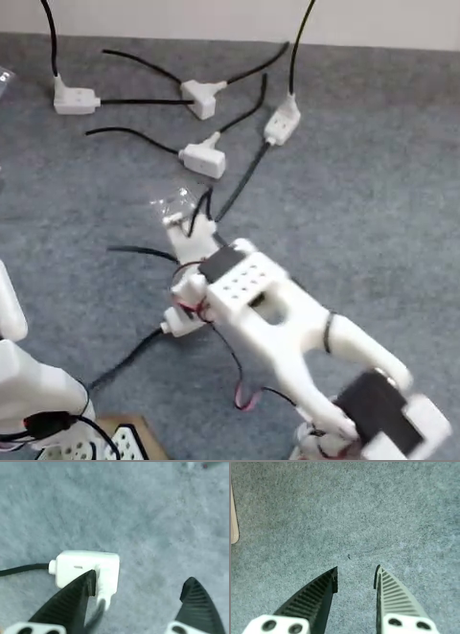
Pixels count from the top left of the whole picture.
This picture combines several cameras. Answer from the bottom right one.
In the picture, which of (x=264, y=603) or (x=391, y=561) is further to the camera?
(x=264, y=603)

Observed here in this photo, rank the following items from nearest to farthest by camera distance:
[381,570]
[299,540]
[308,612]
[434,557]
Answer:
[308,612], [381,570], [434,557], [299,540]

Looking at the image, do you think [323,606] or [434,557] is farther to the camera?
[434,557]

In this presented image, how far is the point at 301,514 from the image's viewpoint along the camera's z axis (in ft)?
0.786

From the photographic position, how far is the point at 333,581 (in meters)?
0.123

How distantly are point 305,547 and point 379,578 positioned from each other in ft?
0.511

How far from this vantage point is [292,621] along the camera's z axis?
0.241ft

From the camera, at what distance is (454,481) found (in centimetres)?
18.0

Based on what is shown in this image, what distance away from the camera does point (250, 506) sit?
0.261 meters

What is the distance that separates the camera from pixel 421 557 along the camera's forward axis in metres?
0.197

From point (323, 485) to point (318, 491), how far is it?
0.037ft

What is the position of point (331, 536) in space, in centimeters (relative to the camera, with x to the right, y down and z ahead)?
(-1.6, -1.4, 23.0)

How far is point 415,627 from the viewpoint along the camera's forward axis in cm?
7.0

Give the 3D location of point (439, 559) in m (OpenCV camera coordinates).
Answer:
(0.113, 0.016, 0.191)

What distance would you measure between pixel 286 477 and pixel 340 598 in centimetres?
19.2

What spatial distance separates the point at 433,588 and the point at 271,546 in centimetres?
23.6

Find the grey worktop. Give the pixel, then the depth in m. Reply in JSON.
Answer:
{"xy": [349, 508], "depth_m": 0.221}

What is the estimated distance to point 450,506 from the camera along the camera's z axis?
0.184 metres
